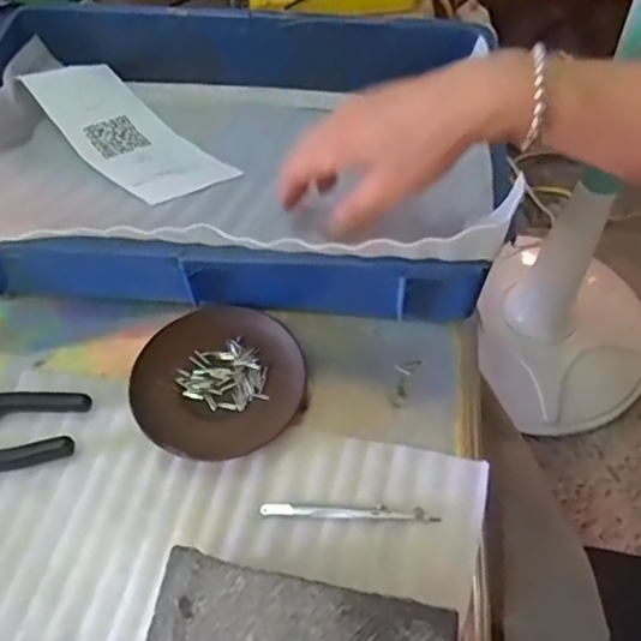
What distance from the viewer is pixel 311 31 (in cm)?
61.2

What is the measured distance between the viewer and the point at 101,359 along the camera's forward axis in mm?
497

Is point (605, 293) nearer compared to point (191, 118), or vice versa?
point (191, 118)

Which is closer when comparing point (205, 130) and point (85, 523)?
point (85, 523)

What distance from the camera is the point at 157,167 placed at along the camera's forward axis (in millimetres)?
563

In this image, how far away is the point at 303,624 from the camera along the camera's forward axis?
13.39 inches

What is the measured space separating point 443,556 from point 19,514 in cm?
26.6

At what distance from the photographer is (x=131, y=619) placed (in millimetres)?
394

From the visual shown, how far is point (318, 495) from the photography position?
1.415 feet

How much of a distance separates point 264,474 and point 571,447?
28.57 inches

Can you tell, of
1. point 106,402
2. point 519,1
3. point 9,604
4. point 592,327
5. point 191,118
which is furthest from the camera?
point 519,1

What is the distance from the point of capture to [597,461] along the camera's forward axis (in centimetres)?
101.4

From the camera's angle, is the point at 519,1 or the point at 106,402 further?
the point at 519,1

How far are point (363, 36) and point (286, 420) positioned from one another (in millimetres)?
361

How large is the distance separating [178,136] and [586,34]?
1161 millimetres

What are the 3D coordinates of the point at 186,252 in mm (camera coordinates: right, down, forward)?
(-85, -43, 435)

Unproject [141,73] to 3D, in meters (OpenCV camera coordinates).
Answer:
(-0.175, -0.241, 0.666)

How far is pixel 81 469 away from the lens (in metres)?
0.45

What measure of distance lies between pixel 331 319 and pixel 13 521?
0.815 ft

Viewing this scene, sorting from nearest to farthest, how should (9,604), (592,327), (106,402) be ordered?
1. (9,604)
2. (106,402)
3. (592,327)

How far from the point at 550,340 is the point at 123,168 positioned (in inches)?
28.90

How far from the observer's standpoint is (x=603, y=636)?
453mm

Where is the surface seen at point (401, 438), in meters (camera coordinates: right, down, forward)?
(0.054, 0.079, 0.455)
